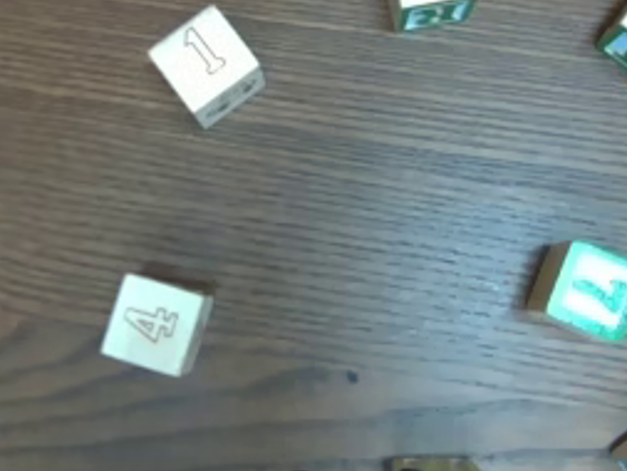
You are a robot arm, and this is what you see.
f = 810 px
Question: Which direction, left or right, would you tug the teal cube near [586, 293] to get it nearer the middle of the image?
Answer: Left

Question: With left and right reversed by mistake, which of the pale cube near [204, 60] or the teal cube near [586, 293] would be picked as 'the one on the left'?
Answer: The teal cube

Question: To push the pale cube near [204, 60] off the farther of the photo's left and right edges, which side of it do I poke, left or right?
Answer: Left

